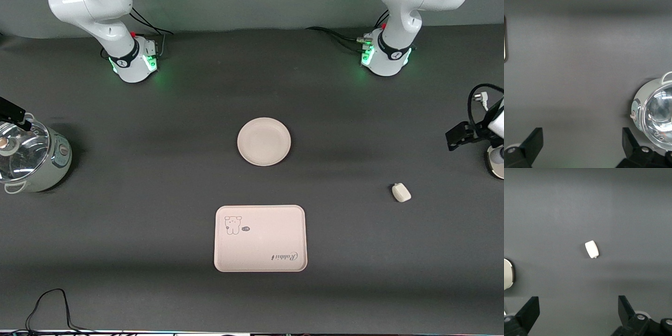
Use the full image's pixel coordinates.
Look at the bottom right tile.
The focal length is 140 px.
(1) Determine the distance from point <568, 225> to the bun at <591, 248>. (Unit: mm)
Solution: Measured in 3D, the distance from point <568, 225> to the bun at <591, 248> is 130 mm.
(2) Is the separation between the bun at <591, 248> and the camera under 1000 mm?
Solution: yes
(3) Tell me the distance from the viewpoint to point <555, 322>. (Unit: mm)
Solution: The camera is separated from point <555, 322> by 607 mm.
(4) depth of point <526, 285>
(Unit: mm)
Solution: The distance between the lens and point <526, 285> is 586 mm.
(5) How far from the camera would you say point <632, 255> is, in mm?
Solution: Point <632, 255> has a depth from the camera of 535 mm.
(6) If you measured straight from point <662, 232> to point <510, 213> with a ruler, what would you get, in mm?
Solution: A straight line from point <662, 232> to point <510, 213> would be 600 mm long.
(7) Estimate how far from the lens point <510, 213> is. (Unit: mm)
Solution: From where the picture was taken, point <510, 213> is about 541 mm away.
